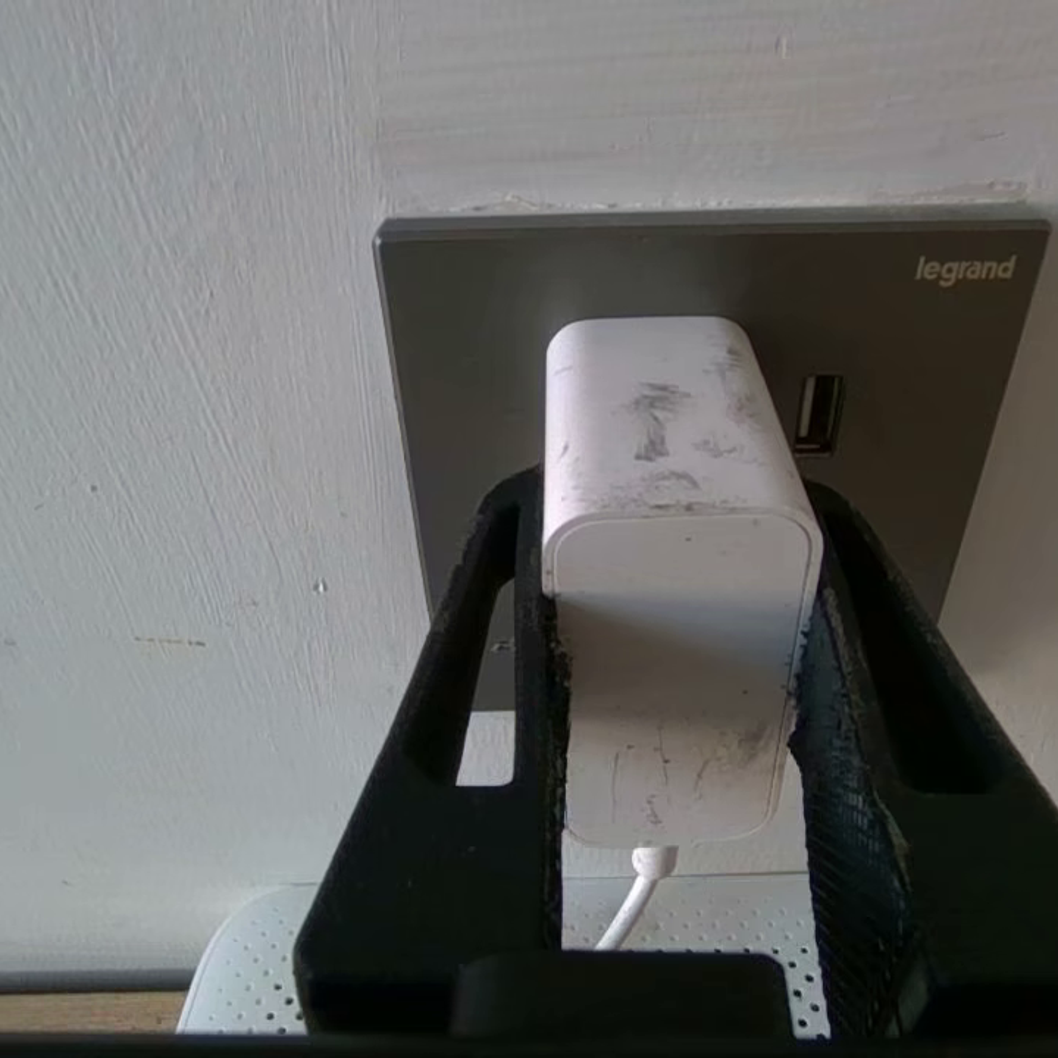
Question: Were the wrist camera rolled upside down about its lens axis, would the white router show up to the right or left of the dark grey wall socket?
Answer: right

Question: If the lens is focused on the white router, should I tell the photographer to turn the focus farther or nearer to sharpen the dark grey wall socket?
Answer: nearer

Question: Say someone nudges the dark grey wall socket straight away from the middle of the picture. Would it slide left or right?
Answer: right

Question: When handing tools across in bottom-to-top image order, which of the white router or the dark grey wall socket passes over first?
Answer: the white router

